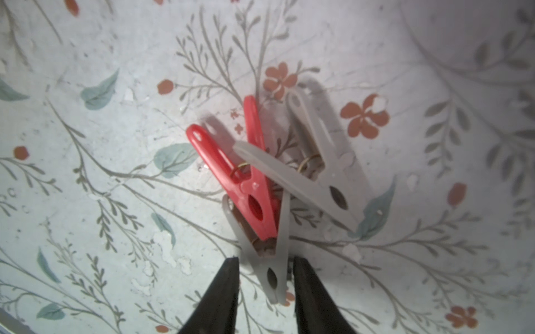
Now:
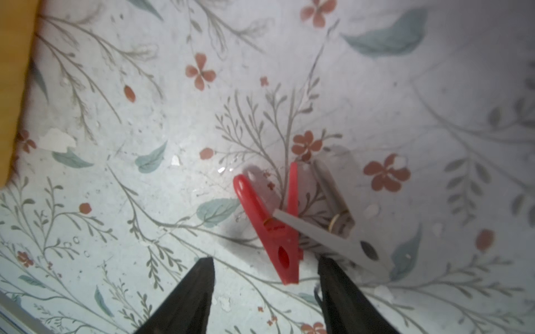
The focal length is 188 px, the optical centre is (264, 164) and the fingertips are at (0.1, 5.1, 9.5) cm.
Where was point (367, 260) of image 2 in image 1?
[336, 209]
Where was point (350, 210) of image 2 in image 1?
[321, 153]
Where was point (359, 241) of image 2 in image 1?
[328, 186]
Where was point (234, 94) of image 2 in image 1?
[199, 11]
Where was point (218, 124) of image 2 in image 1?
[180, 50]
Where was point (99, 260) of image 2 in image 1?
[41, 217]
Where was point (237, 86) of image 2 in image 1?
[203, 1]
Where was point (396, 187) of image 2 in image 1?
[373, 133]
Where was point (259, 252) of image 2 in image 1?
[223, 207]
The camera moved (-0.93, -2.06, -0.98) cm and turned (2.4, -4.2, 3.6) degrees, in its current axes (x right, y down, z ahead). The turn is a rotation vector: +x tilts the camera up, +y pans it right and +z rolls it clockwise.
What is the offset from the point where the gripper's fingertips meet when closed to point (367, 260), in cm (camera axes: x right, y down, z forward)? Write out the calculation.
In image 1: (336, 209)
Lens distortion: small
Corrected for the turn = (336, 209) rotated by (-2.4, 4.2, -3.6) degrees = (356, 214)
Parallax in y = 214 - 260 = -46 px
Pixels from centre = 214 - 164 = 50 px
Depth = (focal length * move down - pixels from centre * move ahead) / parallax = (188 * (-2.06) - 50 * (-0.98)) / (-46) = (-387.28 - (-49)) / (-46) = -338.28 / (-46) = 7.4 cm
Right of the camera ≈ 4.0 cm
Down from the camera ≈ 3.5 cm
Offset = (right, down, depth) - fingertips = (4.0, 3.5, 7.4) - (0.1, 5.1, 9.5) = (3.9, -1.6, -2.1) cm
Would the fingertips close on that exact spot? no
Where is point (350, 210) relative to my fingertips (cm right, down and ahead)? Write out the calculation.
In image 1: (321, 153)
Lens distortion: small
Corrected for the turn = (321, 153) rotated by (-2.4, 4.2, -3.6) degrees = (336, 157)
Parallax in y = 157 - 210 = -53 px
Pixels from centre = 157 - 164 = -7 px
Depth = (focal length * move down - pixels from centre * move ahead) / parallax = (188 * (-2.06) - (-7) * (-0.98)) / (-53) = (-387.28 - 6.86) / (-53) = -394.14 / (-53) = 7.4 cm
Right of the camera = (x - centre x) * depth / focal length = (350 - 264) * 7.4 / 188 = 3.4 cm
Down from the camera = (y - centre y) * depth / focal length = (210 - 164) * 7.4 / 188 = 1.8 cm
Offset = (right, down, depth) - fingertips = (3.4, 1.8, 7.4) - (0.1, 5.1, 9.5) = (3.3, -3.3, -2.1) cm
Would the fingertips close on that exact spot? no
